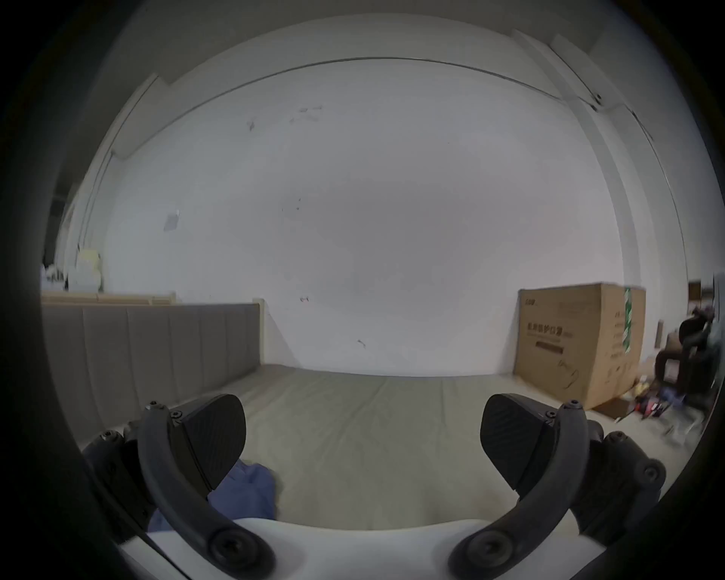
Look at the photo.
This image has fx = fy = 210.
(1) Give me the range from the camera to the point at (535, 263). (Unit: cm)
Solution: ~104.2 centimetres.
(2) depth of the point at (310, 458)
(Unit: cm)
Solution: ~40.8 centimetres.
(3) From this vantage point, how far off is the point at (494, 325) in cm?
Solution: ~106.4 centimetres.
